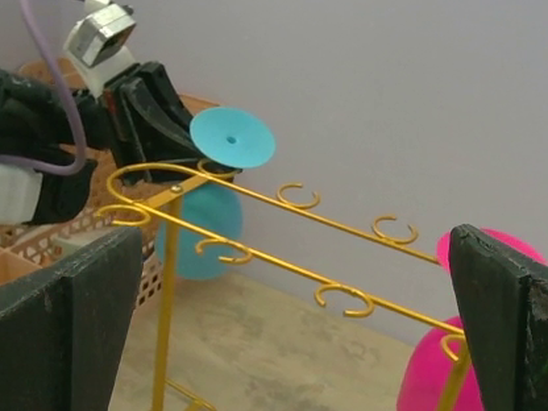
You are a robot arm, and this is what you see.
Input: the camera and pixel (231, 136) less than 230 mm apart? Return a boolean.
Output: false
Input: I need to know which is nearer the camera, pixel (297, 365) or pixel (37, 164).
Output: Of pixel (297, 365) and pixel (37, 164), the shallower in depth is pixel (37, 164).
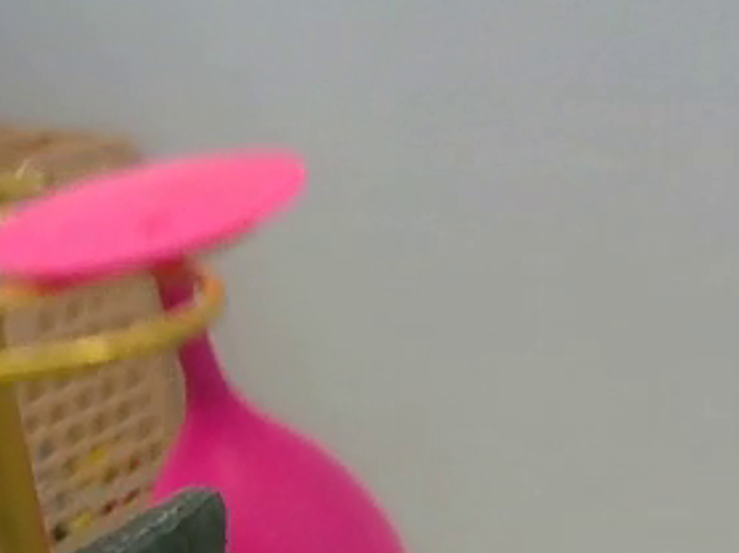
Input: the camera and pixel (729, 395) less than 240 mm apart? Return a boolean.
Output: false
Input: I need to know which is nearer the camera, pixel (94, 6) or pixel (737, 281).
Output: Of pixel (94, 6) and pixel (737, 281), the shallower in depth is pixel (737, 281).
